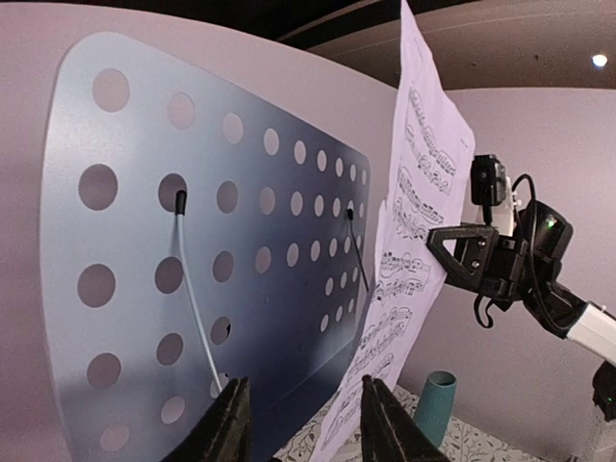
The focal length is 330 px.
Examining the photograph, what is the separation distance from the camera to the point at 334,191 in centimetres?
34.5

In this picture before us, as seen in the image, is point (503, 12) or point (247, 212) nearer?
point (247, 212)

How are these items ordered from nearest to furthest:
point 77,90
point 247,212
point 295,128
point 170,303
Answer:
point 77,90 → point 170,303 → point 247,212 → point 295,128

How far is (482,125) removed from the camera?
0.769 meters

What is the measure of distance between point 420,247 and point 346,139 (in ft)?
2.023

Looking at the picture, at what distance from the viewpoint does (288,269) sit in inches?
10.77

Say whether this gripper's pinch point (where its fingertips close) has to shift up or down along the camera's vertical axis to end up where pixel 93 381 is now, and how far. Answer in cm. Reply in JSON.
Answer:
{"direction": "down", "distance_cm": 2.0}

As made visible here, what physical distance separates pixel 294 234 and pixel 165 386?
162mm

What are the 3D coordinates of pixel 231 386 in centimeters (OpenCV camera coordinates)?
(-2.1, 4.5, 8.4)

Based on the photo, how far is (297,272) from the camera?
289 mm

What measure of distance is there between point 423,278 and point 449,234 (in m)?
0.046

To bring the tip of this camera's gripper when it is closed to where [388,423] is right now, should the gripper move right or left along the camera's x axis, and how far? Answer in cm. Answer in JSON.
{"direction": "right", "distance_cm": 1.9}

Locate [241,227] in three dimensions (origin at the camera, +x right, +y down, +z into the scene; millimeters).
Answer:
(-42, 1, 213)

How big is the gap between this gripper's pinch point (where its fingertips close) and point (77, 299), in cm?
10.2

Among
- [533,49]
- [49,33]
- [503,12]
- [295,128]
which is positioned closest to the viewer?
[295,128]

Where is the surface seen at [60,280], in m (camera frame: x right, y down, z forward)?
(-0.100, 0.022, 0.107)

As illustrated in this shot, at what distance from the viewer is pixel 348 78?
2.634ft

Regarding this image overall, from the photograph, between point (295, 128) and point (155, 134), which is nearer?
point (155, 134)

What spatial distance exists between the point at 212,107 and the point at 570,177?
2.623 feet

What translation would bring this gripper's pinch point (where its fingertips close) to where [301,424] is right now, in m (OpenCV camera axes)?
(-0.003, 0.124, 0.162)

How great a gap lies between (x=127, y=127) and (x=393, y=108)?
3.061 ft

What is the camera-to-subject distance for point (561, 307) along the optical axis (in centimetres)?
30.6

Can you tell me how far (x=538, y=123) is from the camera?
646 millimetres

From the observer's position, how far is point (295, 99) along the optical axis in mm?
713

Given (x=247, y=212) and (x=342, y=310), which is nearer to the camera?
(x=247, y=212)

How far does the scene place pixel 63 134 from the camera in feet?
0.335

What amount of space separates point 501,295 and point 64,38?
71.9 centimetres
